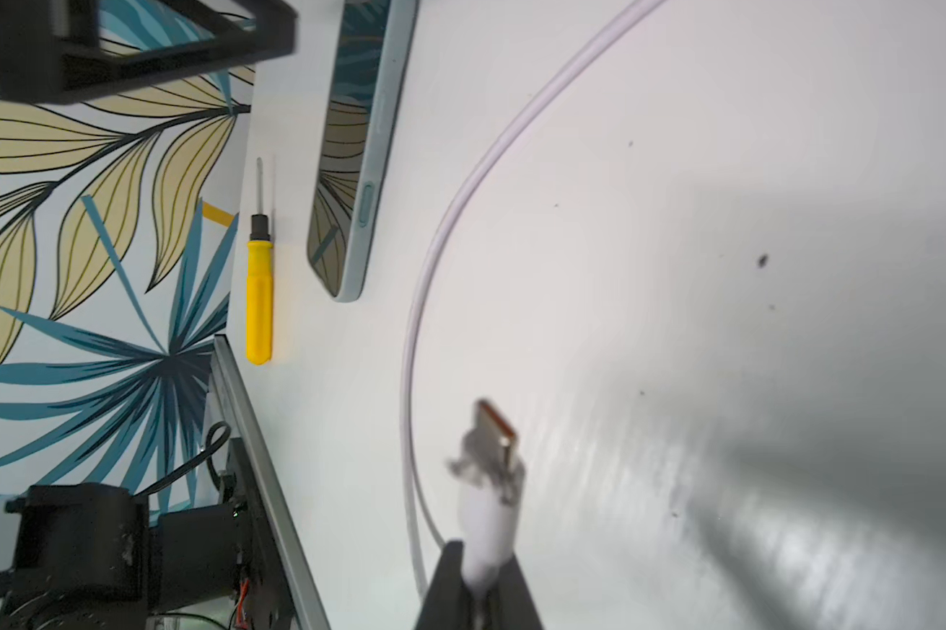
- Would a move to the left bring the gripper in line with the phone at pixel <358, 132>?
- yes
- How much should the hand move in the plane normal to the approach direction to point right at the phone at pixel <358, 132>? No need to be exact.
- To line the gripper up with the phone at pixel <358, 132> in its own frame, it should move 6 cm left and 5 cm up.
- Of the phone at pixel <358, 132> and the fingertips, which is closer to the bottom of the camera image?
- The fingertips are closer to the bottom edge than the phone at pixel <358, 132>.
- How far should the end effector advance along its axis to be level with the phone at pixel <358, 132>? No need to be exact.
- Moving straight along its axis, the tool tip reaches the level of the phone at pixel <358, 132> after 18 cm.
